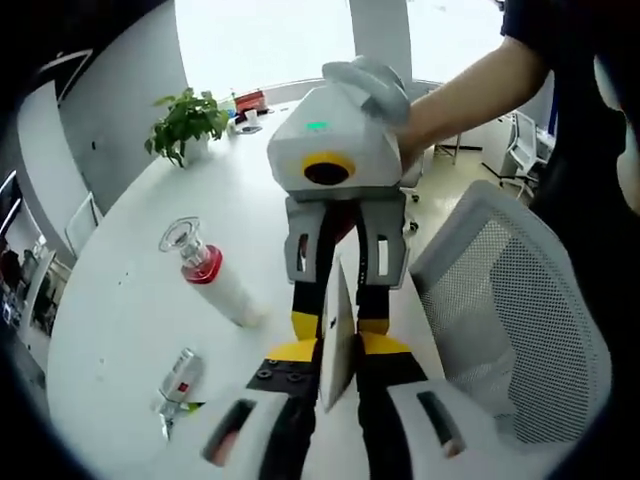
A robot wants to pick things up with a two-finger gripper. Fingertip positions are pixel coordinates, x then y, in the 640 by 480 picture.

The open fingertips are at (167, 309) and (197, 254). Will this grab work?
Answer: No

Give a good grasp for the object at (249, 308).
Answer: [[182, 281], [210, 232]]

